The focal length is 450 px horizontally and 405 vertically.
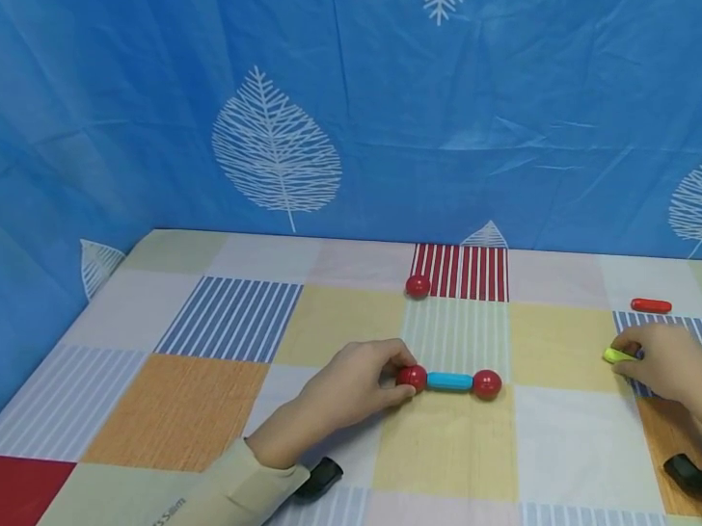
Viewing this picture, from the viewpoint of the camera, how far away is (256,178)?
2.149 ft

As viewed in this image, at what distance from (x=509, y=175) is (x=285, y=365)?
396mm

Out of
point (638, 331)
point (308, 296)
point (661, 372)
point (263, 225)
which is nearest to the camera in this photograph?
point (661, 372)

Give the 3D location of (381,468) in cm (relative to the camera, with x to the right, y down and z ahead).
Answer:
(3.0, 23.3, 45.6)

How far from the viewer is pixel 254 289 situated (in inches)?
26.12

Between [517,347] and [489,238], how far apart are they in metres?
0.21

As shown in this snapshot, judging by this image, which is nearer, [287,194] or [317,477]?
[317,477]

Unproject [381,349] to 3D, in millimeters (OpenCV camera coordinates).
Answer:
(32, 99, 465)

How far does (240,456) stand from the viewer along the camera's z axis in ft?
1.29

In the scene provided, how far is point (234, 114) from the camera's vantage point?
0.59m

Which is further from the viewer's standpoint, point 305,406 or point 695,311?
point 695,311

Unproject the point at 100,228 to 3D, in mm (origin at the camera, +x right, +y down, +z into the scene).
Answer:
(-334, -51, 695)

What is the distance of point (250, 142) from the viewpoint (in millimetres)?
611

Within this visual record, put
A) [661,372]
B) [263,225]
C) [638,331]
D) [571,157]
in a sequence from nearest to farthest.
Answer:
1. [661,372]
2. [638,331]
3. [571,157]
4. [263,225]

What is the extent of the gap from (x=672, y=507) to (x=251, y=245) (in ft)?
2.12

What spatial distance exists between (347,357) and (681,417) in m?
0.39

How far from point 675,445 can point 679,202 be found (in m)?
0.36

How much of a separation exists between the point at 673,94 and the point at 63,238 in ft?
2.45

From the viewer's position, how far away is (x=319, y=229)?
0.71 m

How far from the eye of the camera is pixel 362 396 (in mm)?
436

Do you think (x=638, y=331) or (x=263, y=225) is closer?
(x=638, y=331)

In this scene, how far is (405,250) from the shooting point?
2.285 ft

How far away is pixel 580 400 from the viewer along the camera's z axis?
0.49m
